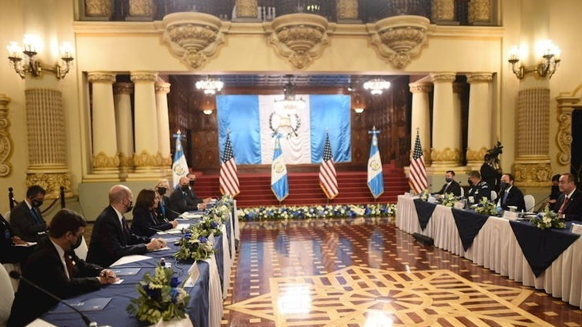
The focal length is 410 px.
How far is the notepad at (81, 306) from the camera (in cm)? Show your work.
Edge pixels: (55, 307), (108, 303)
True span ~ 31.9 cm
Span in the image = sqrt((108 - 55)**2 + (307 - 303)**2) = 53 px
Depth = focal length * true span / span in the image = 410 * 31.9 / 53 = 246.8 cm
